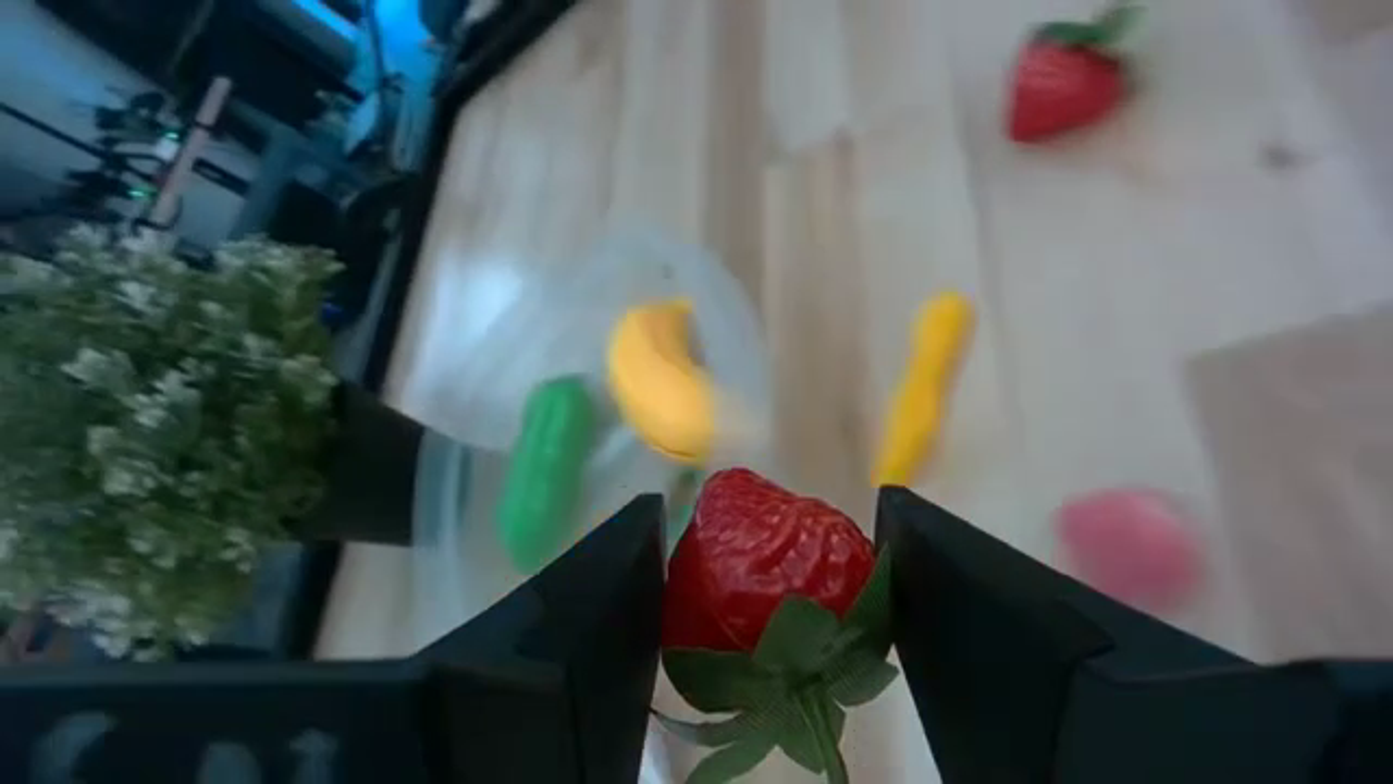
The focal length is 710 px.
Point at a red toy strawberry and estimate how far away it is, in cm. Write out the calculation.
Position in the image: (1071, 86)
Edge pixels: (1018, 66), (1128, 80)
Apparent span = √((1128 − 1018)² + (80 − 66)²) = 111 px
True span ≈ 3.3 cm
Depth = focal length × true span ÷ apparent span = 710 × 3.3 ÷ 111 = 21.1 cm
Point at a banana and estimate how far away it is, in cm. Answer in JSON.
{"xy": [660, 382], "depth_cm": 26.1}
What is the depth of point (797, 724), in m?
0.10
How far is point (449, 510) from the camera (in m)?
0.33
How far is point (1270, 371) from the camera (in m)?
0.17
